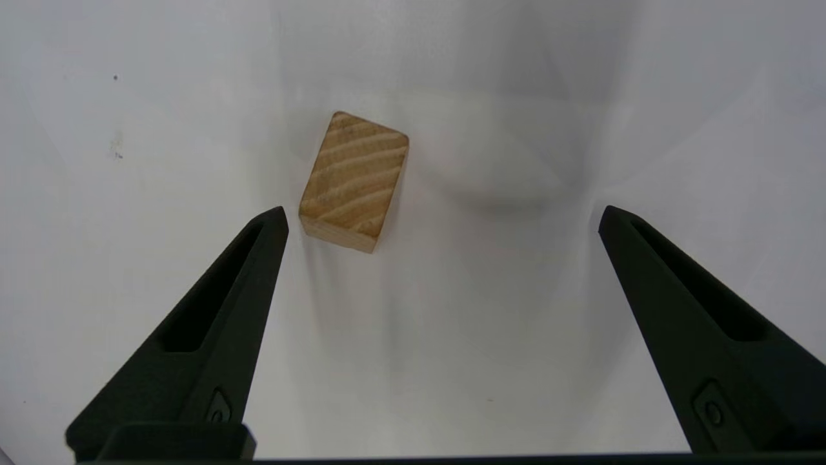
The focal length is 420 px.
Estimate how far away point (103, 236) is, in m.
0.17
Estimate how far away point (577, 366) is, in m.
0.18
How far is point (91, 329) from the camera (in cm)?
20.4
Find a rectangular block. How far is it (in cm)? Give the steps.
Location: (353, 181)
Opposite edges: (312, 168), (392, 197)
Size in the image = √((392 − 312)² + (197 − 168)²) = 85 px
Real size ≈ 2.6 cm
Distance from the camera = focal length × real size ÷ size in the image = 420 × 2.6 ÷ 85 = 12.8 cm
